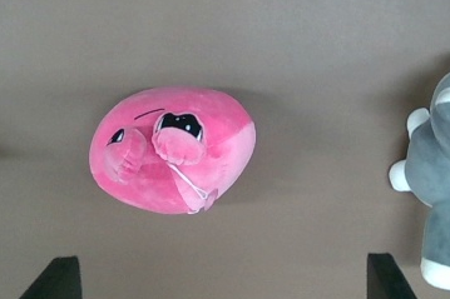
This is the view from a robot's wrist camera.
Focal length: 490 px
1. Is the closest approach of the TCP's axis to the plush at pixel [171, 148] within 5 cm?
no
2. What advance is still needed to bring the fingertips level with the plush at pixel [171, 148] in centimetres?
Something like 28.9 cm.
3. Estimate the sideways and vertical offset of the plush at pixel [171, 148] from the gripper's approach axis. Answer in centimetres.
It's 6.6 cm left and 3.1 cm down.
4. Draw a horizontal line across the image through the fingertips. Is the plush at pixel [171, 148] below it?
No.
